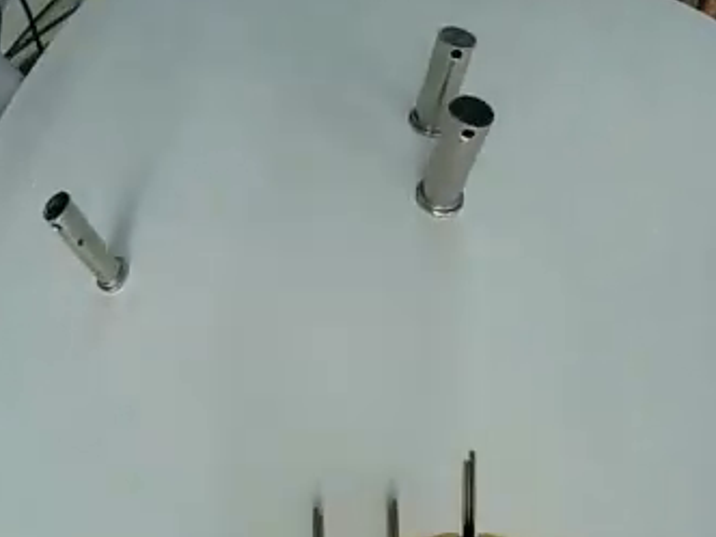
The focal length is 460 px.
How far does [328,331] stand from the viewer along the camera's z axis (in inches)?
8.04

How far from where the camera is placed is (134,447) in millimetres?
177

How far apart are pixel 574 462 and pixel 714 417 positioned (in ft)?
0.33

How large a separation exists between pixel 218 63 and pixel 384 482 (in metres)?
0.28

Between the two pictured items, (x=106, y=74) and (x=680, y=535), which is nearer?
(x=680, y=535)

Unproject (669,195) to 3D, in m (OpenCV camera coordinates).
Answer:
(0.208, -0.058, 0.257)

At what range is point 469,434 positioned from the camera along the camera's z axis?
0.18 m

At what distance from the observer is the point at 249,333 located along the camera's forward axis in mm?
202

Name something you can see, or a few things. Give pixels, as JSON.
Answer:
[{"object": "held cotter pin", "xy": [466, 494]}]

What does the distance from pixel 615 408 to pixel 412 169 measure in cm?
16.6

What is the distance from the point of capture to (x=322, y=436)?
0.601ft

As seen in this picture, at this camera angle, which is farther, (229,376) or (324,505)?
(229,376)

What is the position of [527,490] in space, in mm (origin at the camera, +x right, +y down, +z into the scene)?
(73, 98, 174)

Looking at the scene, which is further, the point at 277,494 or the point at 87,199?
the point at 87,199

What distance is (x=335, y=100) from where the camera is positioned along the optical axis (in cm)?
26.9

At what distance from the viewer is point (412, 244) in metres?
0.23

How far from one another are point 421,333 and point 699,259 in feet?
0.64

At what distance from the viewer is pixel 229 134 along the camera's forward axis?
254 mm
